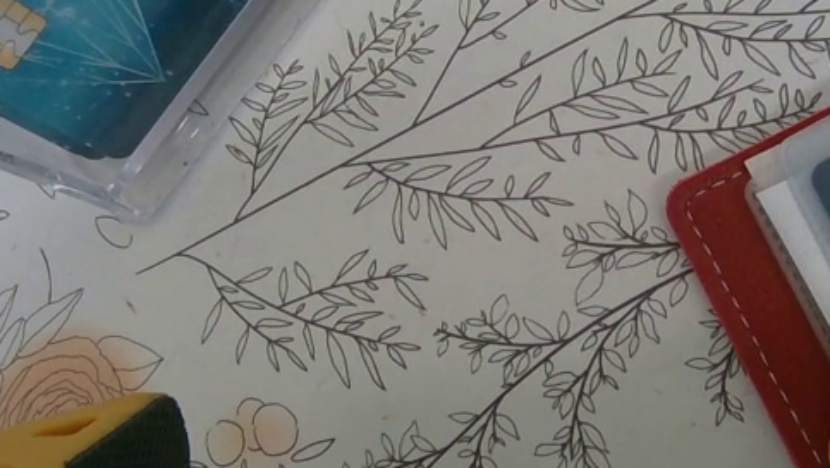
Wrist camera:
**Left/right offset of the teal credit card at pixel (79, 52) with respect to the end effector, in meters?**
left by 0.076

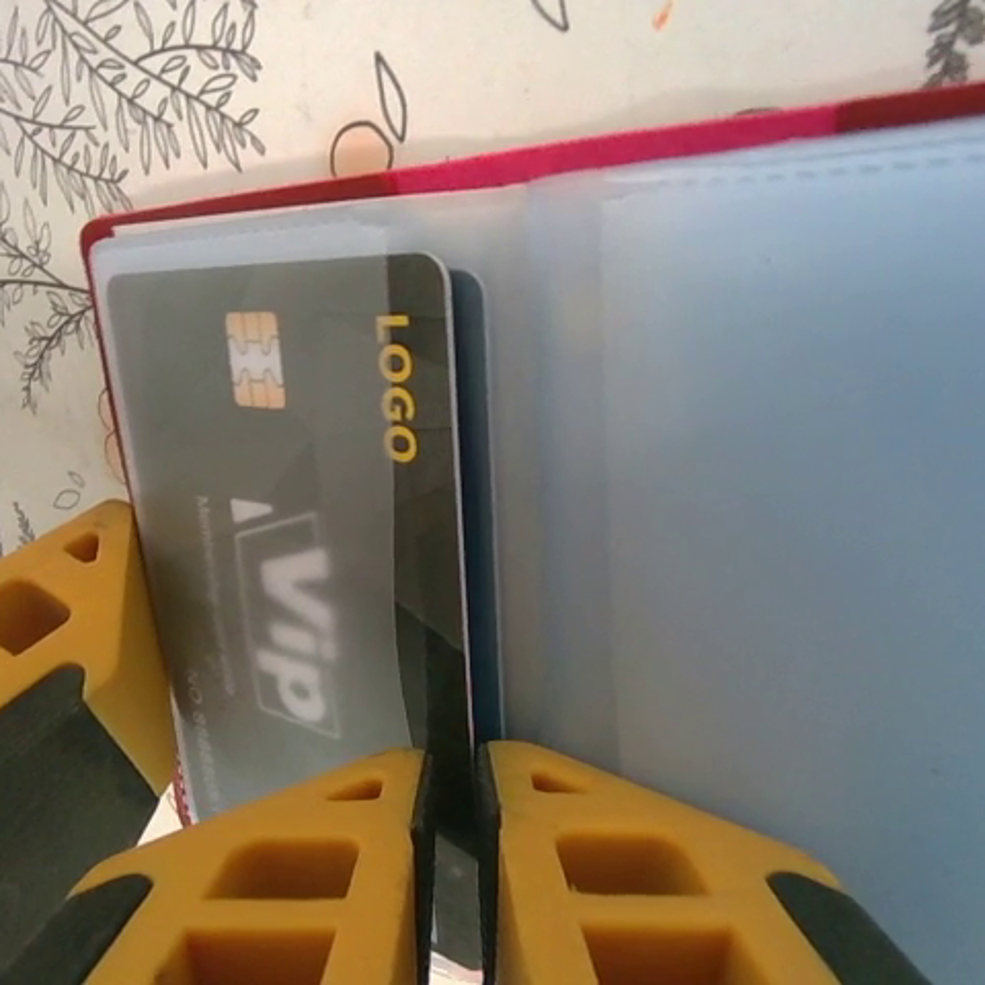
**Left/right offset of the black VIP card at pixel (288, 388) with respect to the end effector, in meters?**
left by 0.020

